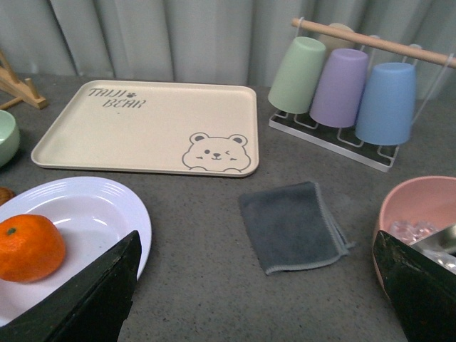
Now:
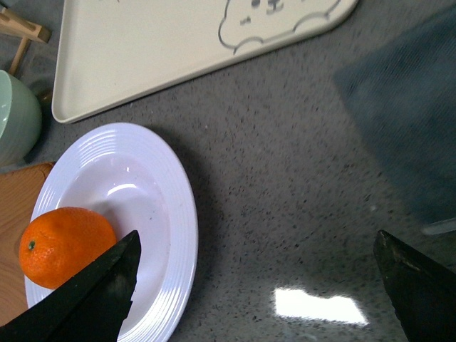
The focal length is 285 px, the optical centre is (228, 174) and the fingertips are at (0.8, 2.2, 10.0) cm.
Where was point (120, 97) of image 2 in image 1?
[98, 166]
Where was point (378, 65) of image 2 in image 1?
[258, 198]
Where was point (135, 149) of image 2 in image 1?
[111, 197]
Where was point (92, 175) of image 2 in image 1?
[60, 206]
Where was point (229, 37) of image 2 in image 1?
[188, 161]
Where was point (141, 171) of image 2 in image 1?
[107, 213]
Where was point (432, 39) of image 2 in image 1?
[280, 195]
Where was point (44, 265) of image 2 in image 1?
[19, 246]
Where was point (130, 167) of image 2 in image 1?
[99, 208]
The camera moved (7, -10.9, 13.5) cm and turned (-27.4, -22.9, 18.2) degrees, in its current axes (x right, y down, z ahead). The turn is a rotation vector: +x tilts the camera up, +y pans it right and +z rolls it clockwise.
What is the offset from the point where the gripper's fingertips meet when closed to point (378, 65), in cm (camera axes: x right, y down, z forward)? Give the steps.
Same point in image 1: (258, 198)
Lens distortion: small
With the camera's turn undone = (258, 198) rotated by (27.4, 22.9, -18.2) degrees = (378, 13)
Parallax in y = 13 - 65 = -52 px
Pixels from centre = 13 - 174 = -161 px
Depth = (focal length × move down - pixels from centre × move ahead) / parallax = (285 × (-10.9) - (-161) × 13.5) / (-52) = (-3106.5 - (-2173.5)) / (-52) = -933 / (-52) = 17.9 cm
Right of the camera ≈ 9.6 cm
Down from the camera ≈ -6.9 cm
Offset = (right, down, depth) - fingertips = (9.6, -6.9, 17.9) - (0.8, 2.2, 10.0) = (8.8, -9.1, 7.9) cm
If I closed now, would that point be between the fingertips? no
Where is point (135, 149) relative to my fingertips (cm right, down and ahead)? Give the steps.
Same point in image 1: (111, 197)
Lens distortion: small
With the camera's turn undone = (111, 197) rotated by (27.4, 22.9, -18.2) degrees = (219, 76)
Parallax in x = 219 - 135 = 84 px
Pixels from centre = 219 - 228 = -9 px
Depth = (focal length × move right - pixels from centre × move ahead) / parallax = (285 × 7 - (-9) × 13.5) / 84 = (1995 - (-121.5)) / 84 = 2116.5 / 84 = 25.2 cm
Right of the camera = (x - centre x) × depth / focal length = (135 - 228) × 25.2 / 285 = -8.2 cm
Down from the camera = (y - centre y) × depth / focal length = (149 - 174) × 25.2 / 285 = -2.2 cm
Offset = (right, down, depth) - fingertips = (-8.2, -2.2, 25.2) - (0.8, 2.2, 10.0) = (-9.0, -4.4, 15.2) cm
If I closed now, would that point be between the fingertips? no
